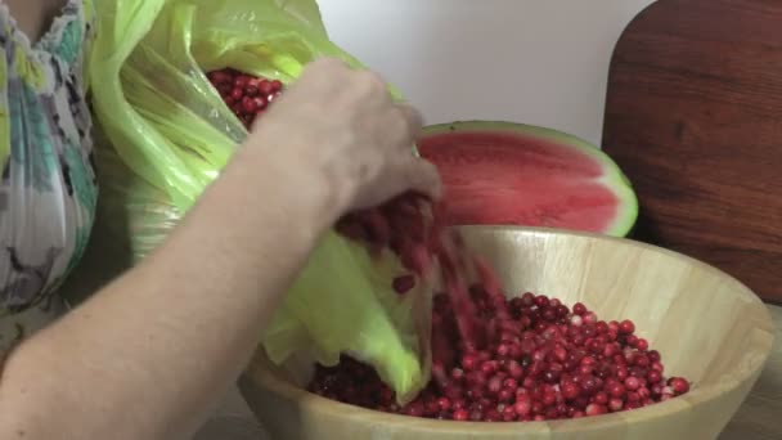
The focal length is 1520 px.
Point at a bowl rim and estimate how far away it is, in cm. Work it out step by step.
Position in the image: (536, 426)
Edge pixels: (255, 384), (772, 333)
Size in pixels = √((772 - 255)² + (384 - 333)²) = 520 px
Physical size ≈ 25.2 cm
Depth = focal length · physical size / size in pixels = 1520 · 25.2 / 520 = 73.7 cm
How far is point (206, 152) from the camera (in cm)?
81.4
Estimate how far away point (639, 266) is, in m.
0.907
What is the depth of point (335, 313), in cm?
80.4
